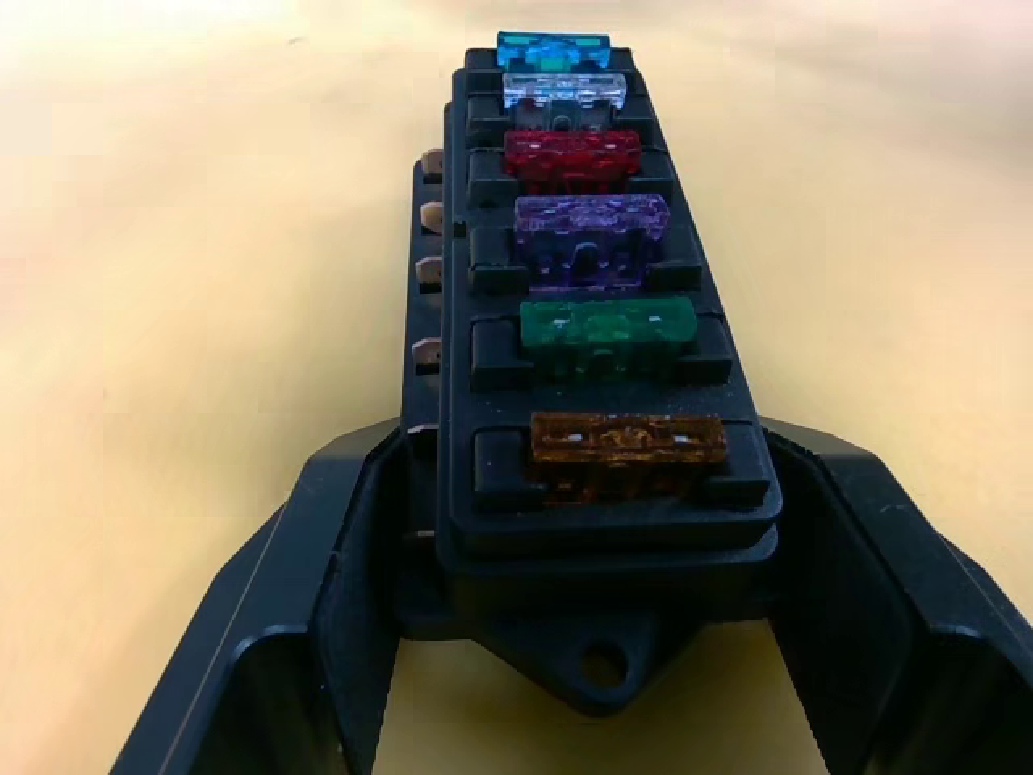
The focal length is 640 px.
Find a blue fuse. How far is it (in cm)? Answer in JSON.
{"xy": [539, 52], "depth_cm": 12.4}
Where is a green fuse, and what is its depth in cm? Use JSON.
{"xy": [575, 339], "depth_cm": 7.6}
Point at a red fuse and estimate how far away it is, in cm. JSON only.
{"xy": [554, 162], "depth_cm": 10.2}
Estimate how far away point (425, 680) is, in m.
0.082
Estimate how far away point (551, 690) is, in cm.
7.3
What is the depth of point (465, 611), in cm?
7.4
